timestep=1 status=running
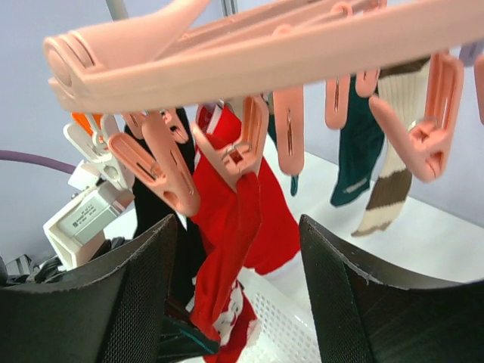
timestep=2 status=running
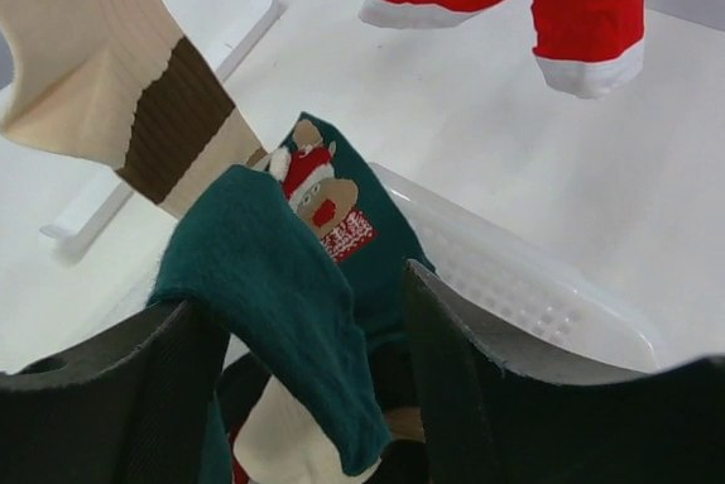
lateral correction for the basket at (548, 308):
right
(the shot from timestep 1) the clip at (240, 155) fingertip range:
3.5 centimetres
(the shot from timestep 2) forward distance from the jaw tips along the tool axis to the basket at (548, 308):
5.3 centimetres
